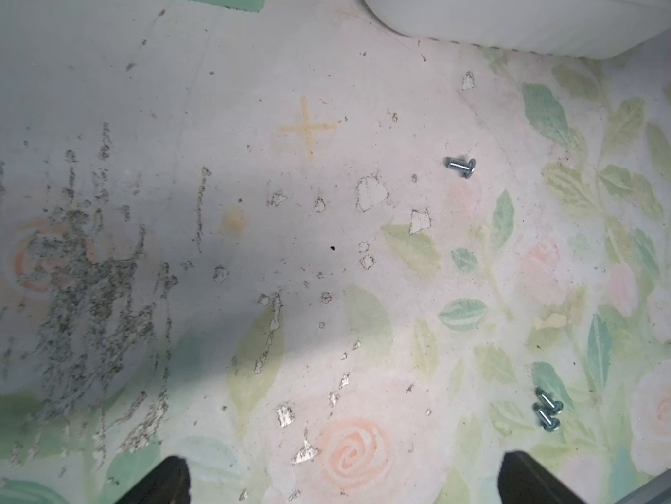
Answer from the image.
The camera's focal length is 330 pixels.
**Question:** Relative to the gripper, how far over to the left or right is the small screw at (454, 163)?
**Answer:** Right: 67 mm.

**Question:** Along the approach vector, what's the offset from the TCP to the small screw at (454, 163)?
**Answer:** About 149 mm.

